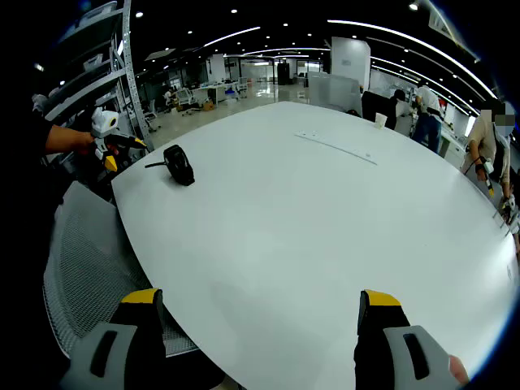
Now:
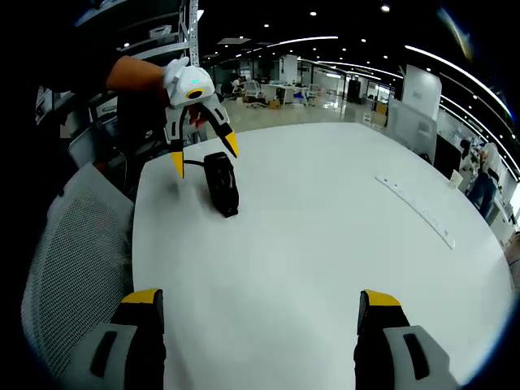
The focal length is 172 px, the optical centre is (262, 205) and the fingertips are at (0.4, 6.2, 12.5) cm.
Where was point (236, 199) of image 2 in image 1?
[191, 173]
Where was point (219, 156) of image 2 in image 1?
[173, 147]
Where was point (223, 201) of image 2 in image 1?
[183, 175]
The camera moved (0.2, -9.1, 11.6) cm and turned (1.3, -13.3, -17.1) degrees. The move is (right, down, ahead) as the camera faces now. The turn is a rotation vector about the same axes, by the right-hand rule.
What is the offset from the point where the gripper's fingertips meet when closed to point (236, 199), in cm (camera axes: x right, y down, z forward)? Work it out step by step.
Match in image 1: (191, 173)
Lens distortion: too large to triangulate
Depth by eye ≈ 29.4 cm
Right of the camera ≈ -4.6 cm
Down from the camera ≈ -1.1 cm
Offset = (right, down, depth) - fingertips = (-4.6, -1.1, 29.4) - (0.4, 6.2, 12.5) = (-5.0, -7.3, 16.9) cm
Would closing now pinch that exact spot? no
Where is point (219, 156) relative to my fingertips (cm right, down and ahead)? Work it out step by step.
Match in image 1: (173, 147)
Lens distortion: too large to triangulate
Depth by eye ≈ 28.5 cm
Right of the camera ≈ -7.5 cm
Down from the camera ≈ -8.6 cm
Offset = (right, down, depth) - fingertips = (-7.5, -8.6, 28.5) - (0.4, 6.2, 12.5) = (-7.9, -14.8, 16.0) cm
Would closing now pinch that exact spot? no
